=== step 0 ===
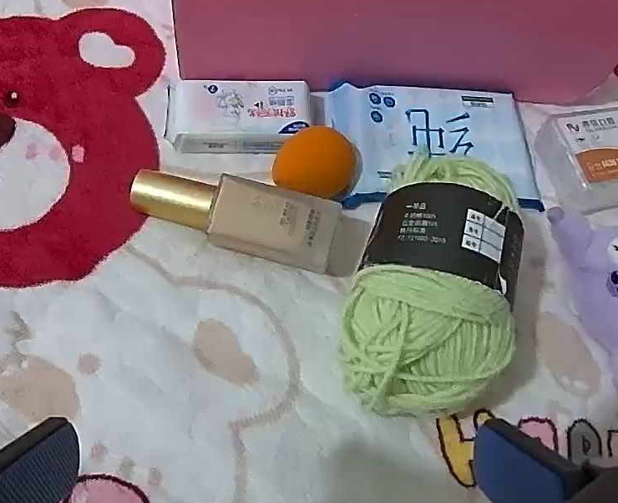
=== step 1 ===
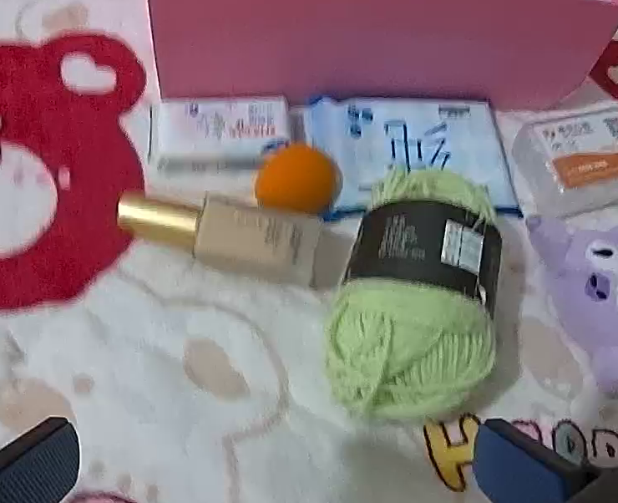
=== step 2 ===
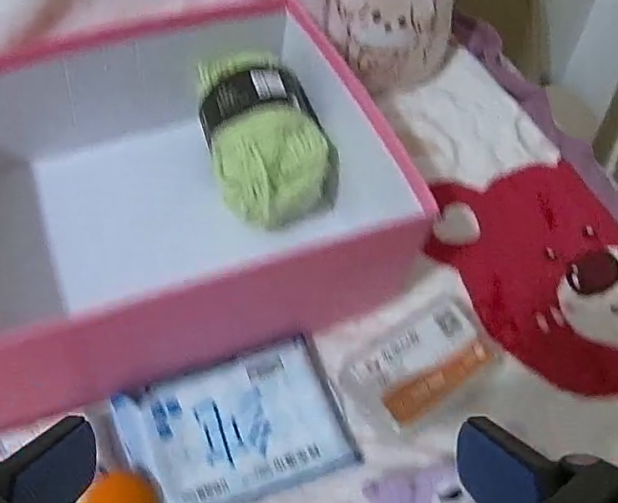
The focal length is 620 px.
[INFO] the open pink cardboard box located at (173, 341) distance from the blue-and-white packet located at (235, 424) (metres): 0.064
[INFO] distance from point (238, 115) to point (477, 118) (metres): 0.226
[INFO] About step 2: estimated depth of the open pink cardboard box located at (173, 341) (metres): 0.314
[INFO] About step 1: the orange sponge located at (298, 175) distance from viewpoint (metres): 0.328
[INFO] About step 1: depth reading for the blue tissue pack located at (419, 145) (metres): 0.371
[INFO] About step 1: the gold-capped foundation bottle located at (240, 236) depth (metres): 0.313
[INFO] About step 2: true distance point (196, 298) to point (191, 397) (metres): 0.084
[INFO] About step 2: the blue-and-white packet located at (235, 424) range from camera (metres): 0.339
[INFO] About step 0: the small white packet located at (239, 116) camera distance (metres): 0.346
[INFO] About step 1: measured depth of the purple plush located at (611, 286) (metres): 0.316
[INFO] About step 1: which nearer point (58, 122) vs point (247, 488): point (247, 488)
